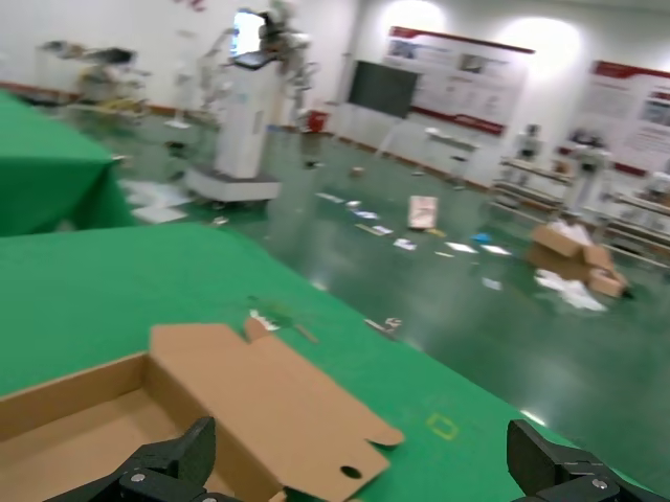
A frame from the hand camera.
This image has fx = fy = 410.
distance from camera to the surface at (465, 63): 645.1 centimeters
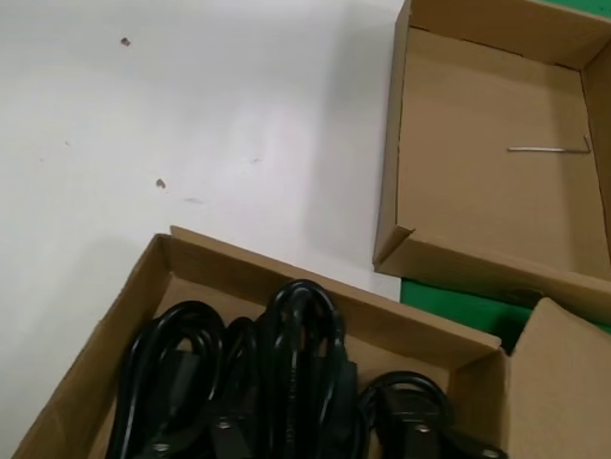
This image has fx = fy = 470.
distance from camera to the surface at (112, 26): 35.2 centimeters
